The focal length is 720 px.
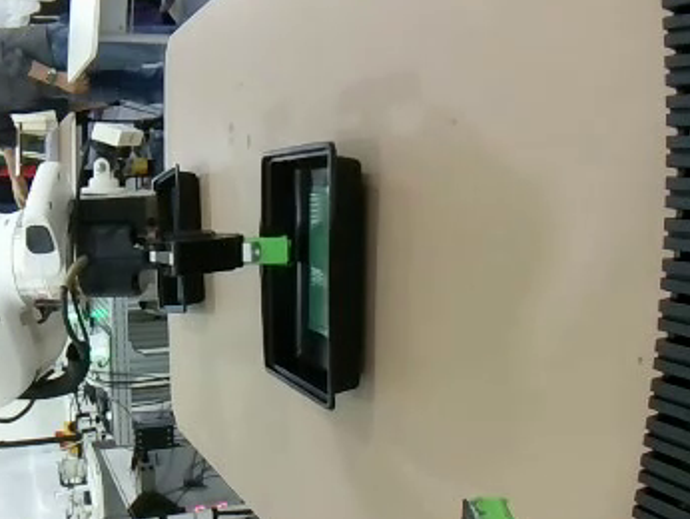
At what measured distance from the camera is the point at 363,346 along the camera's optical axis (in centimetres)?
53.2

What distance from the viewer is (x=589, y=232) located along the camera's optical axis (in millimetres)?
332

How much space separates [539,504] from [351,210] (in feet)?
0.813

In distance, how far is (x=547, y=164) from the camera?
0.357 metres

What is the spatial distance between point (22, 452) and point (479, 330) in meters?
2.667

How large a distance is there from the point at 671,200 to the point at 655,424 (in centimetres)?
8.9

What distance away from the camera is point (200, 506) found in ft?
9.023

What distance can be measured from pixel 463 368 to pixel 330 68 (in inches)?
10.78

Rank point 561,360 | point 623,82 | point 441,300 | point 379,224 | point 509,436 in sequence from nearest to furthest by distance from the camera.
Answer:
point 623,82
point 561,360
point 509,436
point 441,300
point 379,224

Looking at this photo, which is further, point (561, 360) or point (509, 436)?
point (509, 436)

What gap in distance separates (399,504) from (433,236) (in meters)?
0.190

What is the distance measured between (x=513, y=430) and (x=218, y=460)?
0.562m

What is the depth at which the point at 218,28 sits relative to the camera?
0.821 m

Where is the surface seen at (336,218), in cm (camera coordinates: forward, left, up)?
(50.9, 0.6, 2.9)

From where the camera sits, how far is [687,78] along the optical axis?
25.2 centimetres

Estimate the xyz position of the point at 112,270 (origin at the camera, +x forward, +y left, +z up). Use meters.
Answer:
(0.578, 0.192, -0.007)

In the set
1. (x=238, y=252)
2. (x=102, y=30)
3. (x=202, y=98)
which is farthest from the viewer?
(x=102, y=30)

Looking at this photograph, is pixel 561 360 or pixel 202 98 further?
pixel 202 98

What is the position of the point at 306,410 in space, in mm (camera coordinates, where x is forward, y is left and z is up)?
(630, 34, -133)

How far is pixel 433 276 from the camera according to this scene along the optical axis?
44.9cm

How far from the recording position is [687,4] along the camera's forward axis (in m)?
0.248

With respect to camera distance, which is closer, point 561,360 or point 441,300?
point 561,360

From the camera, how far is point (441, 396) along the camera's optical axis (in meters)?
0.444
